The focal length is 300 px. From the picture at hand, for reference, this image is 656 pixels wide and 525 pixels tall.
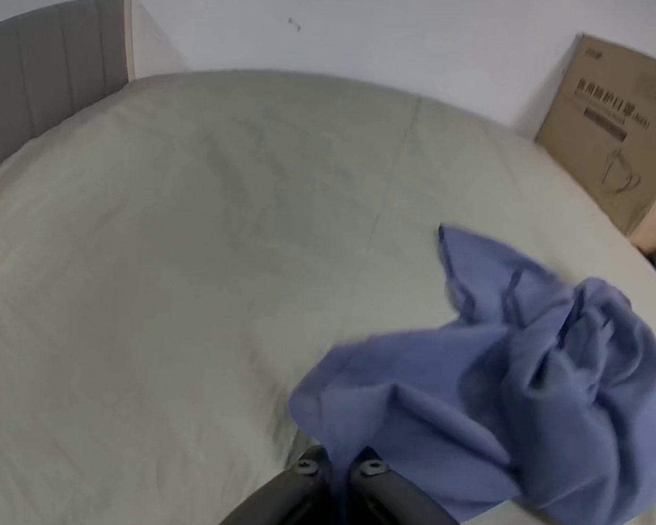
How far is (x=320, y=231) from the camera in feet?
0.899

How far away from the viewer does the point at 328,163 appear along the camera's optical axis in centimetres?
37.5

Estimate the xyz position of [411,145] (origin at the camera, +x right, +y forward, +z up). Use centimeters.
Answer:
(13.7, 47.9, 20.2)

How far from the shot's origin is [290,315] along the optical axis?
0.673ft

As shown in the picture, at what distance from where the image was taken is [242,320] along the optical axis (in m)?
0.197

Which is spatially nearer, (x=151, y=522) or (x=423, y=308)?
(x=151, y=522)

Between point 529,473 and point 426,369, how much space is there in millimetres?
95

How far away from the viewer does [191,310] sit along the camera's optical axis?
0.196 meters

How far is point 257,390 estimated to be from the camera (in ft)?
0.535

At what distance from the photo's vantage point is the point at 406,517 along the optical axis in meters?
0.053

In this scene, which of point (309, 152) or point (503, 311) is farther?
point (309, 152)

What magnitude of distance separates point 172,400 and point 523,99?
4.163 ft

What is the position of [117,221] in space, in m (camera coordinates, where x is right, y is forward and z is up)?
(-0.208, 0.256, 0.049)

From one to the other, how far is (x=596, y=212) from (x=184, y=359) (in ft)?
2.799

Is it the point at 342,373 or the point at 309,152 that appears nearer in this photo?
the point at 342,373

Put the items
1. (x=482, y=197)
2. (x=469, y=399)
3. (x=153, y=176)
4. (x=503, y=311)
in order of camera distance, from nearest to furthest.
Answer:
(x=469, y=399) < (x=503, y=311) < (x=153, y=176) < (x=482, y=197)

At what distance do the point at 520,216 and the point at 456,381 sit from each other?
0.318 m

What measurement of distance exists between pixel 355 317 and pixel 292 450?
0.102 m

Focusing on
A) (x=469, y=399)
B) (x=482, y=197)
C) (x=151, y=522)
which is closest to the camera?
(x=151, y=522)

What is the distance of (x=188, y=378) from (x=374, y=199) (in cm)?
25.5

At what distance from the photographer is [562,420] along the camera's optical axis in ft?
0.376

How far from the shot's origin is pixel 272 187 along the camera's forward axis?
0.317 m

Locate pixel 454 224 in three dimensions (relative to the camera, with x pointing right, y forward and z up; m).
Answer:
(0.141, 0.322, 0.046)
